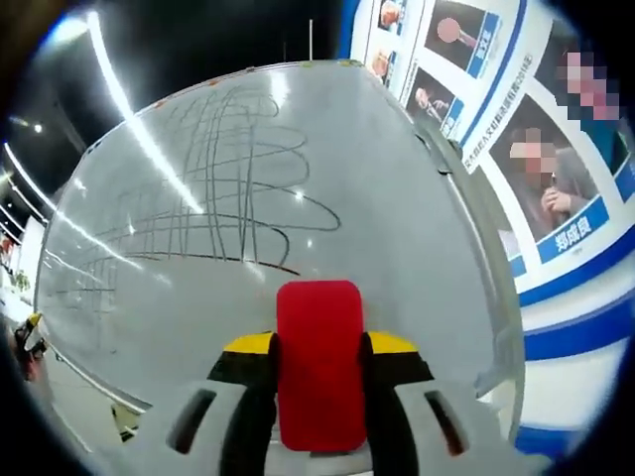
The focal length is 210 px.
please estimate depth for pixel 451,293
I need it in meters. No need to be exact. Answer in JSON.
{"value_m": 0.13}
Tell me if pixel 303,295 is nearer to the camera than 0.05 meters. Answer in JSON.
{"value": false}
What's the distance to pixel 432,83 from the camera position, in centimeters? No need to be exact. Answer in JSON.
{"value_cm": 36}
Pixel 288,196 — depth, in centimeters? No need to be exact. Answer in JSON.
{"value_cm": 17}
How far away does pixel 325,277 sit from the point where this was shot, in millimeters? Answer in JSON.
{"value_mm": 142}
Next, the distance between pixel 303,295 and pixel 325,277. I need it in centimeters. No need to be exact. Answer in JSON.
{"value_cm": 4}
